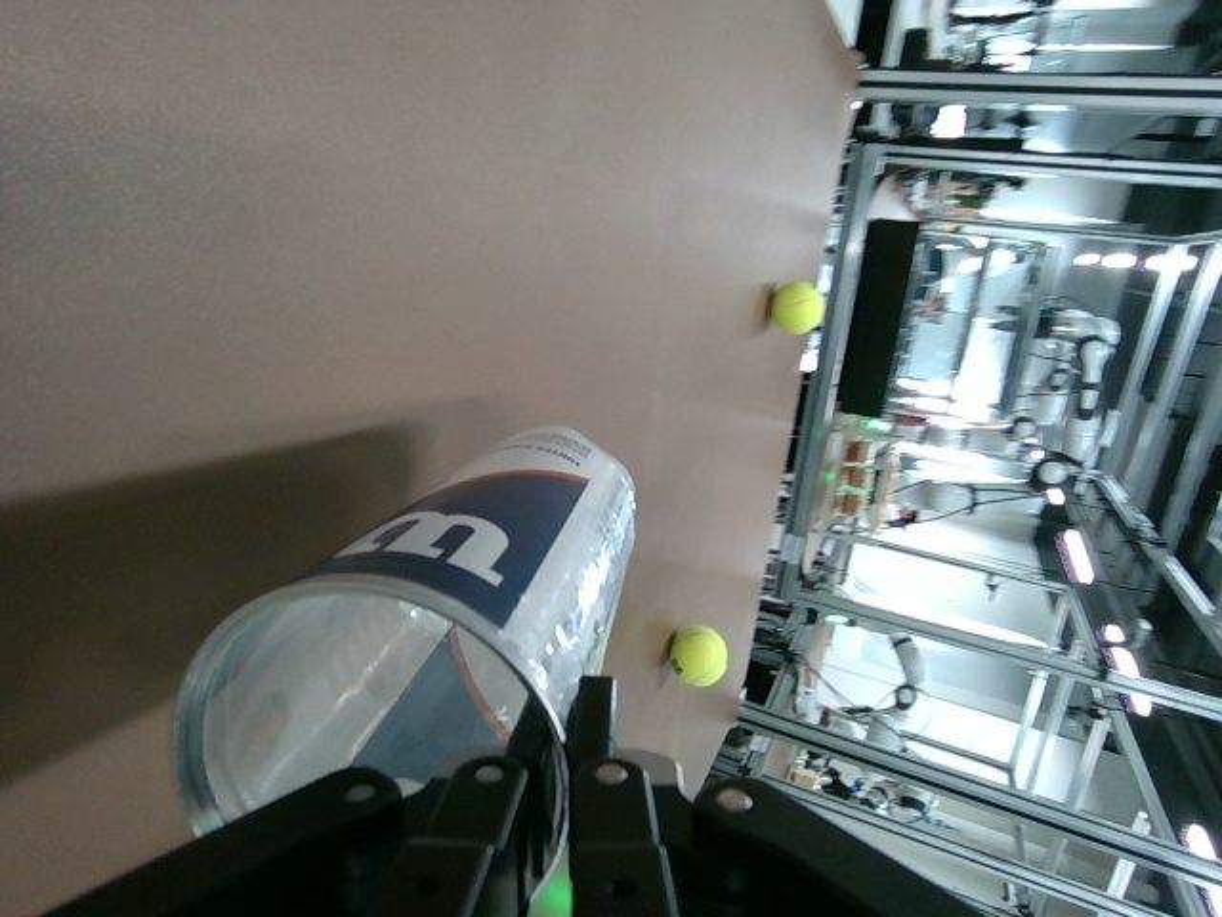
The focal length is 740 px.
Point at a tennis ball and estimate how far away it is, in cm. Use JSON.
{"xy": [799, 304], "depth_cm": 94.7}
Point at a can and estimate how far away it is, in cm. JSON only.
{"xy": [478, 554], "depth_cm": 16.1}
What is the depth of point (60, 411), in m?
0.185
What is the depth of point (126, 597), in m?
0.213
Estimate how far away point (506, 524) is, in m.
0.181
